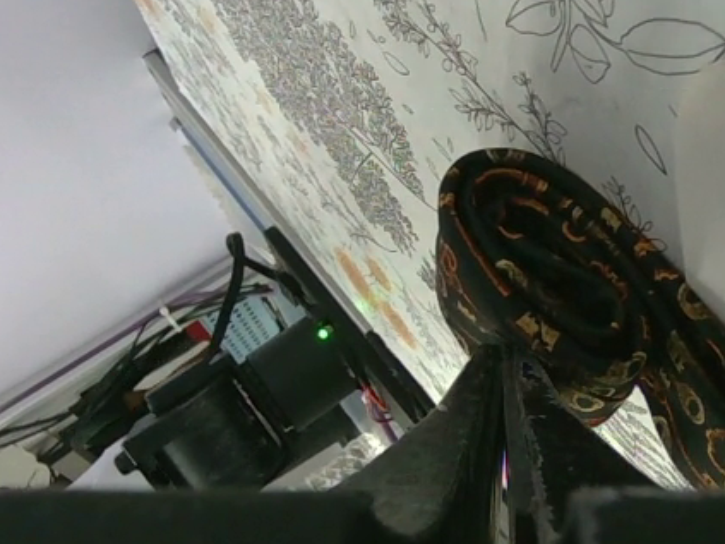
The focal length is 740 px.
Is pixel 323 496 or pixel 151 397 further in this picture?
pixel 151 397

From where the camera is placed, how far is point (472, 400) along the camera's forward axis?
10.4 centimetres

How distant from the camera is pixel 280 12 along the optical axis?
0.805 feet

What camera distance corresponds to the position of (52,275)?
76.4 centimetres

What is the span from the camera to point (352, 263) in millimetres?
387

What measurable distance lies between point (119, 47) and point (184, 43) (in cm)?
22.7

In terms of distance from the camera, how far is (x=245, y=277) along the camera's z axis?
556 millimetres

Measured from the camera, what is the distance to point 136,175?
0.74 meters

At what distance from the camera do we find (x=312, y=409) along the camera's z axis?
49.2 cm

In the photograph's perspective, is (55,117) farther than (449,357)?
Yes

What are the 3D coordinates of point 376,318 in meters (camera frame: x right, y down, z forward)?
(0.009, 0.026, 0.418)

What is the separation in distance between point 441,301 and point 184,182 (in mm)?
654

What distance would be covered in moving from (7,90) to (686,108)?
617 millimetres

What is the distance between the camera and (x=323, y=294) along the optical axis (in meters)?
0.51

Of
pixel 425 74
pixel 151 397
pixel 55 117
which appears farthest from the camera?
pixel 55 117

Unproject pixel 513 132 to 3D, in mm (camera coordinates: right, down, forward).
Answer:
(31, -29, 150)

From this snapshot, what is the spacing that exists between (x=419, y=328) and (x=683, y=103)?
0.25m

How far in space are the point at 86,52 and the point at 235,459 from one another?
356 millimetres

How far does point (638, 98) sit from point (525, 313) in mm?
44

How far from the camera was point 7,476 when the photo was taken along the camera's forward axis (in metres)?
0.89

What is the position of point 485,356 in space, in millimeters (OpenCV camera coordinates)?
(22, 15, 127)

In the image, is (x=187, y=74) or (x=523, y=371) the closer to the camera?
(x=523, y=371)

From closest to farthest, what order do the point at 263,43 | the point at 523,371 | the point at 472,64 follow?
the point at 523,371 < the point at 472,64 < the point at 263,43
